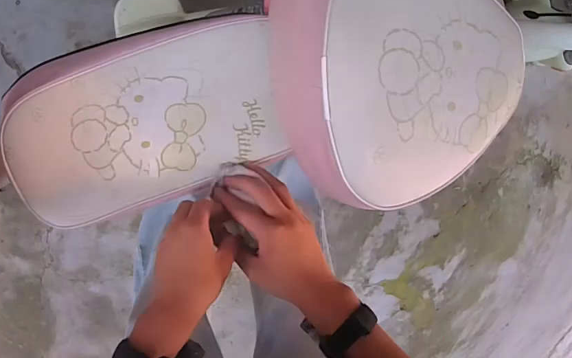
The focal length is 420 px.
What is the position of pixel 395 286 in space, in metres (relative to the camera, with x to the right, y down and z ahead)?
(0.408, 0.384, 1.484)

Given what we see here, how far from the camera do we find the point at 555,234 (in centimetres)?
178.4

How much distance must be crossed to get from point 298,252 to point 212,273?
0.09m

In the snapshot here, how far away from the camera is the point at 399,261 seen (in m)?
1.42

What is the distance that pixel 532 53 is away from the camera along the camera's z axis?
93.3cm

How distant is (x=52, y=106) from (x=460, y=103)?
0.39 metres

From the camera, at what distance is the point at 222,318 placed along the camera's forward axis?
4.146 feet

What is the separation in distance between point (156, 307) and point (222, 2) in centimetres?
79.3

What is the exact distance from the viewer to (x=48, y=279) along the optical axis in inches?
40.74

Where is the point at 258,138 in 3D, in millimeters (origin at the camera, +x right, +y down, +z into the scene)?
(-28, -43, 444)

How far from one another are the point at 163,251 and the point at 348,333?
190 mm

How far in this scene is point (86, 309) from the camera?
1.11 meters

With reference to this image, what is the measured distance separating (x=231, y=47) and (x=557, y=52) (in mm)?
909

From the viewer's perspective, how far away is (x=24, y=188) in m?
0.37

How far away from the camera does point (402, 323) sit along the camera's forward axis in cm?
156.0

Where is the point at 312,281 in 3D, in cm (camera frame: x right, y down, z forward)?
(2.6, 9.7, 39.6)

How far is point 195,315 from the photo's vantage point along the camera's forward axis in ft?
1.14
